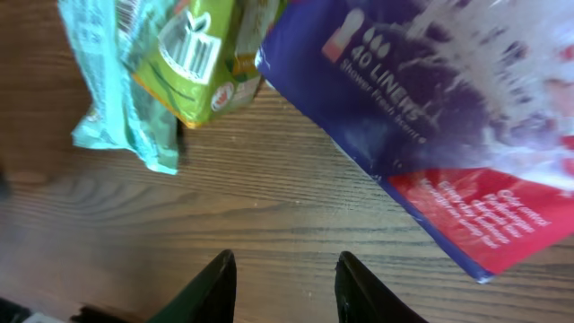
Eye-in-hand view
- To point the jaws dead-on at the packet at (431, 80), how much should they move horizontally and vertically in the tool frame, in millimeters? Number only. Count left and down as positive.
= (-44, -57)
